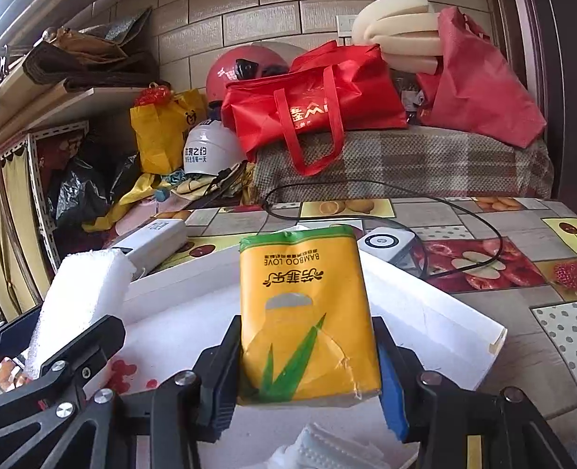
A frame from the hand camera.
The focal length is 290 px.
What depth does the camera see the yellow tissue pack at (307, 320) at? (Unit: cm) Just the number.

10.0

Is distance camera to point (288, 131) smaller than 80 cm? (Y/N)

Y

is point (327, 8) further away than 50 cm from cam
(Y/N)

Y

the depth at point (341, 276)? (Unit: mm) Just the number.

109

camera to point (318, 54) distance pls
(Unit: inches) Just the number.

23.0

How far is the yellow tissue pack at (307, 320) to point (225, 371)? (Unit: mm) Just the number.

34

